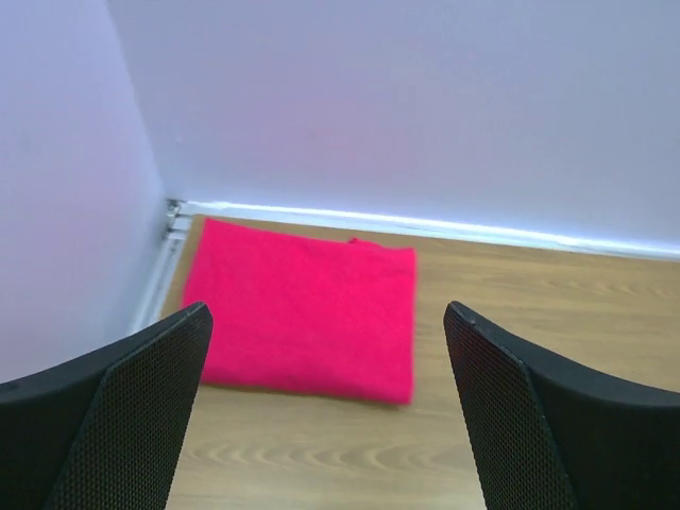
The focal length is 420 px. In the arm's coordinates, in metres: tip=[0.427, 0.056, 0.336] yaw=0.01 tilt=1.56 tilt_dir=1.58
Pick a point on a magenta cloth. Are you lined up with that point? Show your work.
Magenta cloth: pixel (312, 313)
Where the gripper would land if lowered straight down: (297, 490)
Error right in the image: about 0.007 m
Error up in the image: about 0.190 m
Image right, in the arm's axes = (cos(yaw), sin(yaw)) = (cos(0.01), sin(0.01)) = (1.000, 0.010)
Image up, in the arm's axes = (-sin(yaw), cos(yaw)) = (-0.010, 1.000)
Move = error right * image right + error up * image up = 0.007 * (1.000, 0.010) + 0.190 * (-0.010, 1.000) = (0.005, 0.190) m
New position = tip + move = (0.427, 0.056) + (0.005, 0.190) = (0.432, 0.246) m
Length of the move = sqrt(0.005^2 + 0.190^2) = 0.190 m
Lined up (within 0.02 m)? 0.190 >= 0.02, so no
